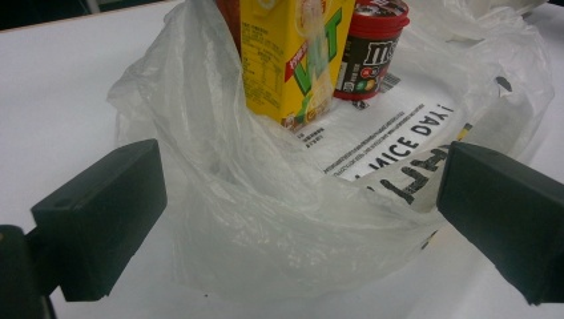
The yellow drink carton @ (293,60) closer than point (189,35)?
no
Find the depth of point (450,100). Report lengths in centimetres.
27.2 cm
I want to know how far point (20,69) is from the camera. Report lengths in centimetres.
26.2 cm
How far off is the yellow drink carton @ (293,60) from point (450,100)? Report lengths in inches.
7.1 in
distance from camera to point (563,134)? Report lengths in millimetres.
253 mm
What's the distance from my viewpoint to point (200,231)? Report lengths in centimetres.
9.7 cm
